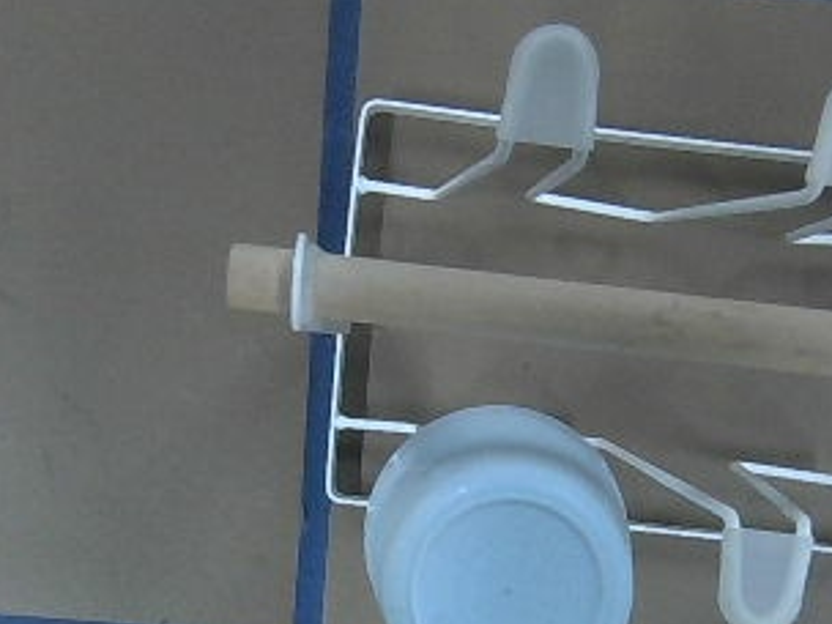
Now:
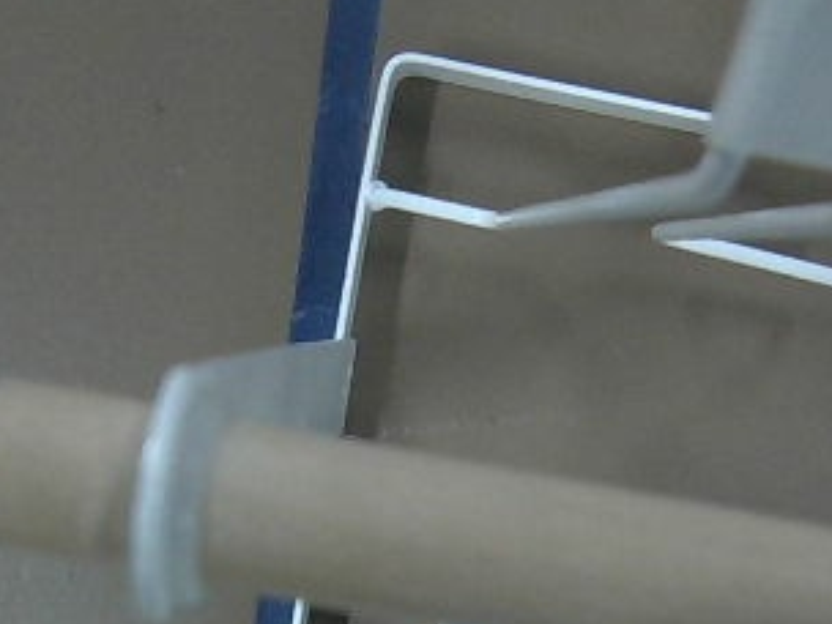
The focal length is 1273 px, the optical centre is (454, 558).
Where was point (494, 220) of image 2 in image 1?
[431, 194]
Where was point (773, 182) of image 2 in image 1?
[601, 160]
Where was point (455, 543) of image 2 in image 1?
[406, 288]
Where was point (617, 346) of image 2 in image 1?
[515, 267]
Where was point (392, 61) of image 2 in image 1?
[366, 105]
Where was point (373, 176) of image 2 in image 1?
[359, 173]
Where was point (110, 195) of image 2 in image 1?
[200, 196]
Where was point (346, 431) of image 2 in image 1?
[353, 331]
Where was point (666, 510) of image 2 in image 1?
[484, 275]
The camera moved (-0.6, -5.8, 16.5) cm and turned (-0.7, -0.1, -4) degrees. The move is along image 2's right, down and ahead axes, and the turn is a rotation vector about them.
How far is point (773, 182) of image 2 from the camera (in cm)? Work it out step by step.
In image 1: (601, 160)
Lens distortion: small
Without the rotation = (601, 160) rotated by (0.7, 0.1, 4) degrees = (632, 154)
Shift in x = 632 - 773 = -141 px
Pixels from centre = 632 - 454 = 178 px
Depth = (focal length * move right - pixels from centre * move ahead) / shift = (1273 * (-0.6) - 178 * 16.5) / (-141) = (-763.8 - 2937) / (-141) = -3700.8 / (-141) = 26.2 cm
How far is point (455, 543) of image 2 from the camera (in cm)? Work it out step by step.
In image 1: (406, 288)
Lens distortion: small
Without the rotation = (406, 288) rotated by (0.7, 0.1, 4) degrees = (428, 269)
Shift in y = 269 - 543 = -274 px
Pixels from centre = 269 - 558 = -289 px
Depth = (focal length * move down - pixels from centre * move ahead) / shift = (1273 * (-5.8) - (-289) * 16.5) / (-274) = (-7383.4 - (-4768.5)) / (-274) = -2614.9 / (-274) = 9.5 cm
